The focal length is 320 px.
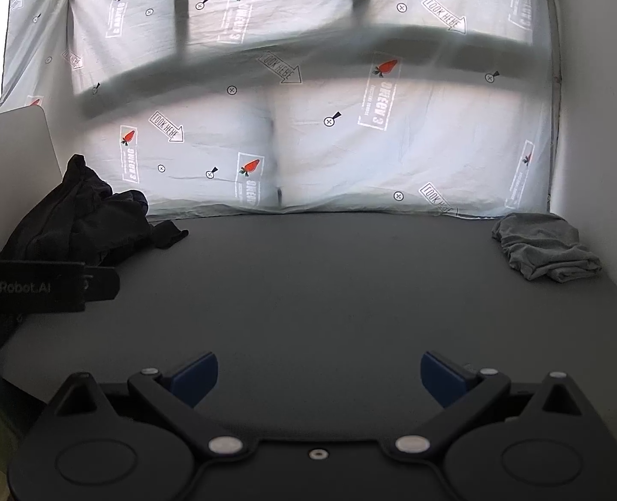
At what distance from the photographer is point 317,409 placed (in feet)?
1.19

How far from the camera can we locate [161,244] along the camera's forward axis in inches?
33.88

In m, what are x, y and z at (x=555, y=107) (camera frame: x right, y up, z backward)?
(0.732, 0.457, -0.690)

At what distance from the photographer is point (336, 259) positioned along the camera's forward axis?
69.7 centimetres

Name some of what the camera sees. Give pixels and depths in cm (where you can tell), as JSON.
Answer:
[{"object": "white board", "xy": [10, 157]}, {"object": "small folded grey garment", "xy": [542, 247], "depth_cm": 61.3}, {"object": "dark grey table", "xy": [315, 286], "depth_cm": 60.7}, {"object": "pale printed sheet", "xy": [315, 127], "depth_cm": 85.1}]

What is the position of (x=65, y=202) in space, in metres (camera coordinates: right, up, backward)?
(-0.674, 0.149, -0.699)

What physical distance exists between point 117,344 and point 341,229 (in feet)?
1.95

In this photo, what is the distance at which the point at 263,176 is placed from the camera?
94.9cm

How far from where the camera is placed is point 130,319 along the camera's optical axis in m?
0.56

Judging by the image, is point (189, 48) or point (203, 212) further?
point (203, 212)

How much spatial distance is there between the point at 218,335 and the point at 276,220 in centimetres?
47.7

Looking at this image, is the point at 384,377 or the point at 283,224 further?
the point at 283,224

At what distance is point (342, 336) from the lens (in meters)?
0.48

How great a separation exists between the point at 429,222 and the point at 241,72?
26.61 inches

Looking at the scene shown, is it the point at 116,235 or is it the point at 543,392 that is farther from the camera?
the point at 116,235

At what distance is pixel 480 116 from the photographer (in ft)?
2.49

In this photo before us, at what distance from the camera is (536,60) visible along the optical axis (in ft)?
2.09

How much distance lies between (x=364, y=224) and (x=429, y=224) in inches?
7.14
